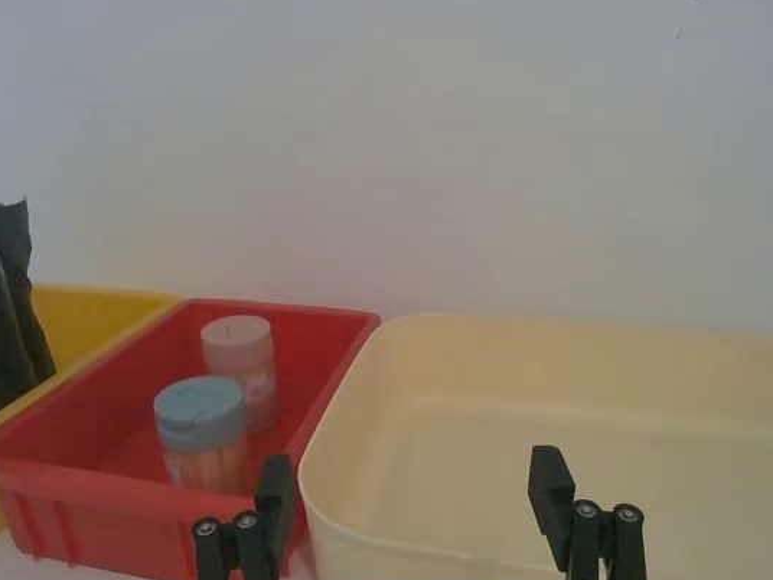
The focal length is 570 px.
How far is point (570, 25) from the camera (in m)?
0.399
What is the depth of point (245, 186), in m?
0.515
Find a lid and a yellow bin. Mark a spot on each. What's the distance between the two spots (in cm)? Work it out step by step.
Lid: pixel (201, 410), depth ≈ 30.7 cm
Yellow bin: pixel (85, 321), depth ≈ 52.6 cm
Difference across the image ≈ 18.9 cm
Depth difference = 52.6 − 30.7 = 21.9 cm
Distance = √(difference across the image² + depth difference²) = √(18.9² + 21.9²) = 28.9 cm
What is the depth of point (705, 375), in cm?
42.7
